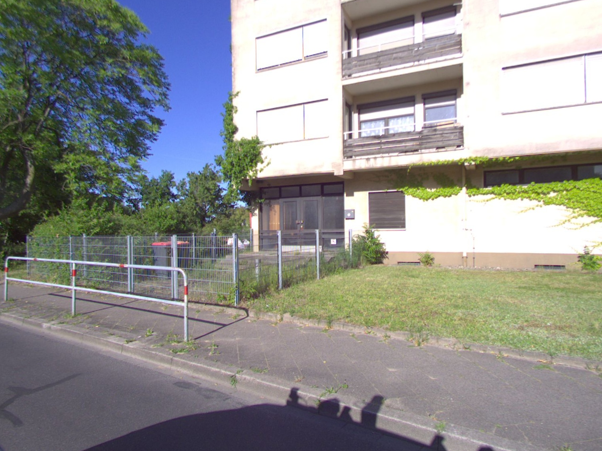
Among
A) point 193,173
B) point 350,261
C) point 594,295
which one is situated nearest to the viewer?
point 594,295

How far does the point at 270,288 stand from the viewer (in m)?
7.94

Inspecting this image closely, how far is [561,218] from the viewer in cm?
1232

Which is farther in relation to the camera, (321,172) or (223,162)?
(223,162)

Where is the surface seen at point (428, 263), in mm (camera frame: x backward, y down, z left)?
(-13649, 1245, -4305)

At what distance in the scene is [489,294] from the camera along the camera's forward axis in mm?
7890

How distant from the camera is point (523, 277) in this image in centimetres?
1036

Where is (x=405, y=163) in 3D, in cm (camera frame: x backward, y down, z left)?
(-1295, -194, -334)

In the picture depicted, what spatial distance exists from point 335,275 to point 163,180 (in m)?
44.2

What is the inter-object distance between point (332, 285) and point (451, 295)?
2629mm

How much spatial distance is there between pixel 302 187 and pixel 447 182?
547 centimetres

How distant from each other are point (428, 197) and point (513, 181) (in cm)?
297

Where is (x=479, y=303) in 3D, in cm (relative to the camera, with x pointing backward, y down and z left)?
(-677, 127, -299)

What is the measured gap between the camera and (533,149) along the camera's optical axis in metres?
11.5

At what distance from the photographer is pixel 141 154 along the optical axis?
17.1m

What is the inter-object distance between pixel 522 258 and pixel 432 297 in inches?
279

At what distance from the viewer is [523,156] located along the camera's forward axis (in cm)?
1168

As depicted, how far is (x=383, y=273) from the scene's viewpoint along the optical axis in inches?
455

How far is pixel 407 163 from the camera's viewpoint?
1291 cm

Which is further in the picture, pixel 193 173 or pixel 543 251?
pixel 193 173

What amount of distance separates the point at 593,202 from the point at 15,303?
1528cm

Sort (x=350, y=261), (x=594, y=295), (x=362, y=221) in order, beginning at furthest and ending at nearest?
(x=362, y=221), (x=350, y=261), (x=594, y=295)

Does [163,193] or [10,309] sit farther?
[163,193]
